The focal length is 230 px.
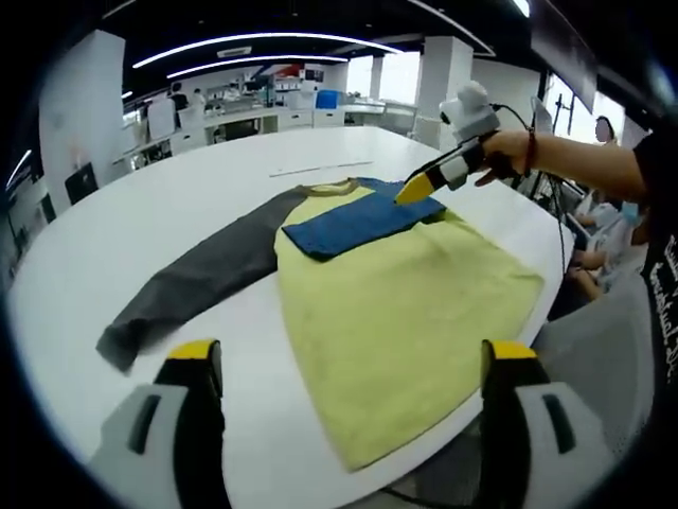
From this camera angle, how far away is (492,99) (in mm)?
3284

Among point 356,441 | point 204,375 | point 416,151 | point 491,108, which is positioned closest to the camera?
point 204,375

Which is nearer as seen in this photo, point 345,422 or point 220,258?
point 345,422

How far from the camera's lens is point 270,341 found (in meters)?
0.196

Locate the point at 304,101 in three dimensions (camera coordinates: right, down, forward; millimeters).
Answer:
(-505, -1687, 2106)

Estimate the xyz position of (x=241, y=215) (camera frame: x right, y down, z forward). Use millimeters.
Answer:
(-192, -60, 362)

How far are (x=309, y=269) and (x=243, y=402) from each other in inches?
6.69

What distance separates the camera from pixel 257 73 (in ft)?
14.800

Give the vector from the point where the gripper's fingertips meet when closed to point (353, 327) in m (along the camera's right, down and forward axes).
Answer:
(0.007, 0.027, 0.092)

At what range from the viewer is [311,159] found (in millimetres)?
616

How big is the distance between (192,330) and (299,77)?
23.183 ft

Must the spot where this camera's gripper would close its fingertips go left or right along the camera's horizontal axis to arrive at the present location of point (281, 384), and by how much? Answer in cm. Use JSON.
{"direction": "left", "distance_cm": 5.7}

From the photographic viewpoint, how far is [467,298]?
250mm

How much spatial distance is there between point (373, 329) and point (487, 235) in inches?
11.92

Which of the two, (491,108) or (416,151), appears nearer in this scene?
(491,108)

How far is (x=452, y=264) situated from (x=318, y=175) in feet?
1.225

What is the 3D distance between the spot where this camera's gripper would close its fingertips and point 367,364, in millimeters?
84

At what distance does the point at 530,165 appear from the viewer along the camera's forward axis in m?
0.202

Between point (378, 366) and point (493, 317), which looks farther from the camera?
point (493, 317)

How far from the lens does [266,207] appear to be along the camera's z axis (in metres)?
0.382

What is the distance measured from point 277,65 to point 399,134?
17.524 ft

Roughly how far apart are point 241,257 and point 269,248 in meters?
0.042

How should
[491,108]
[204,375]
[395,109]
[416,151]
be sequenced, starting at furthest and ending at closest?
1. [395,109]
2. [416,151]
3. [491,108]
4. [204,375]

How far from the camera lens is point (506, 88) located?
2.872 meters

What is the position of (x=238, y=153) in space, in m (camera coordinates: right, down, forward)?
(-0.397, -0.348, 0.683)

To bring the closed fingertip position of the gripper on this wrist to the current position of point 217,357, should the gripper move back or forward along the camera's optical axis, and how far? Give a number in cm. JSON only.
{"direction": "back", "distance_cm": 3.4}

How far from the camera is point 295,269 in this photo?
265mm
